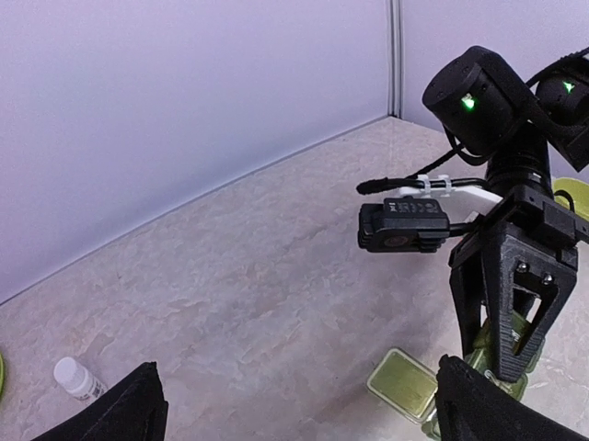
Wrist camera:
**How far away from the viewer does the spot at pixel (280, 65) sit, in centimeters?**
About 58.2 cm

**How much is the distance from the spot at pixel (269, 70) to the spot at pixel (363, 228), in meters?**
About 0.488 m

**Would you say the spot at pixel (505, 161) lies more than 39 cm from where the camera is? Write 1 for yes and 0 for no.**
0

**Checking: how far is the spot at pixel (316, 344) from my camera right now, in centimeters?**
About 30.8 cm

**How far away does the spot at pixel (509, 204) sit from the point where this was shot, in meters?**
About 0.163 m

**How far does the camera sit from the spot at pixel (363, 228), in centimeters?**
About 19.0 cm

